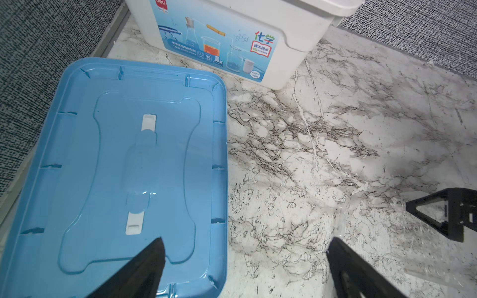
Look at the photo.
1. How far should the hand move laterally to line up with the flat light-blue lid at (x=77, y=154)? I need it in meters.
0.232 m to the left
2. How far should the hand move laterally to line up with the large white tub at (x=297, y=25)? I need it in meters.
0.067 m to the right
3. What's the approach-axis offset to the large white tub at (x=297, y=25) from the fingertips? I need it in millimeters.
190 mm
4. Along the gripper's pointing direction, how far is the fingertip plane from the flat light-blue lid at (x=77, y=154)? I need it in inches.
5.8 in
